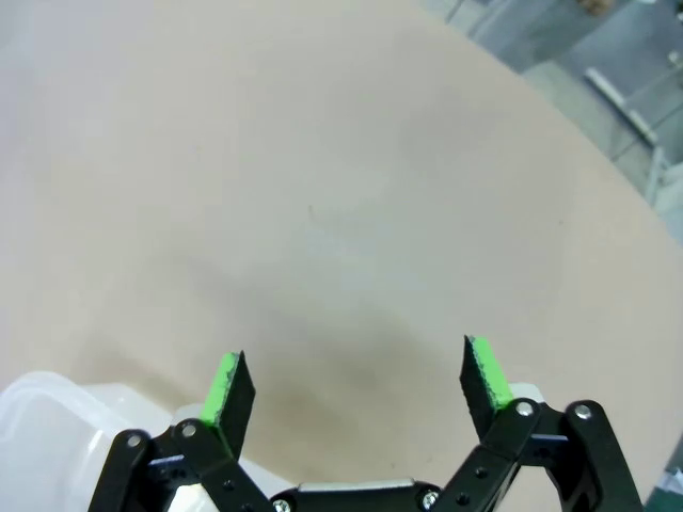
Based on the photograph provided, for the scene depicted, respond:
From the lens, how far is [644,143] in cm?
134.8

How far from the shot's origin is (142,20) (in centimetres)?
25.9

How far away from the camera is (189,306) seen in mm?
243

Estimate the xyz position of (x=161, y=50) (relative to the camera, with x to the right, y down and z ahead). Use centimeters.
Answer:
(-14.6, -17.3, 25.8)

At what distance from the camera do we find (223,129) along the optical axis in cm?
25.8

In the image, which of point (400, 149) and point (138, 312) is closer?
point (138, 312)

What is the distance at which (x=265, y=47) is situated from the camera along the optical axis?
0.880ft

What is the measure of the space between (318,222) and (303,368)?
97 millimetres

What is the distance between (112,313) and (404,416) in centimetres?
21.5

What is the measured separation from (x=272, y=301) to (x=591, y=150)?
0.31 metres

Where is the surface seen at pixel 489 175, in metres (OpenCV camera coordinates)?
(0.113, -0.068, 0.279)

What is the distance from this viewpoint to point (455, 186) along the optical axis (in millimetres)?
274

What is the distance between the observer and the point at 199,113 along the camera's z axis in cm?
25.7

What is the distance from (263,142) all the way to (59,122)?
0.18 metres

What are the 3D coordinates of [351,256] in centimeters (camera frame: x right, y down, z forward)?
(0.7, -0.5, 26.0)

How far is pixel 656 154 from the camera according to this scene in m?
1.35

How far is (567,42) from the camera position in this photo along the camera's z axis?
129.3 centimetres

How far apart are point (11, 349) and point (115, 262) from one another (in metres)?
0.12

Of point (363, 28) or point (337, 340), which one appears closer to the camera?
point (337, 340)

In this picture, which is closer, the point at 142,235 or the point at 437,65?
the point at 142,235

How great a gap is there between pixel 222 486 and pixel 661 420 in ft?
1.42
